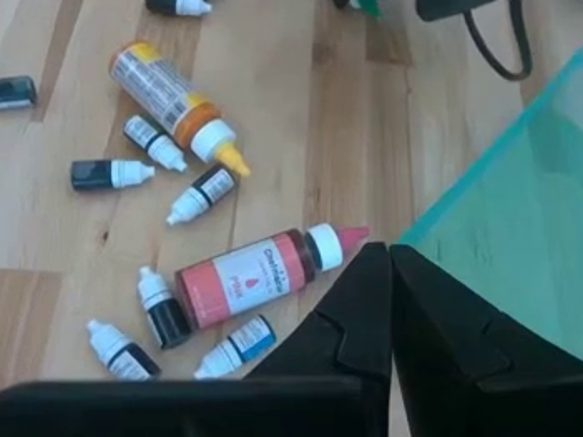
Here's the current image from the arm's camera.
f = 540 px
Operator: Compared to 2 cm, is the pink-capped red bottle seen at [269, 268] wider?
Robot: yes
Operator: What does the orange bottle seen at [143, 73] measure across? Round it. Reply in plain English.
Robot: Somewhere near 3 cm.
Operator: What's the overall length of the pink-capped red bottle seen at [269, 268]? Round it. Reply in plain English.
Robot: It comes to about 12 cm.
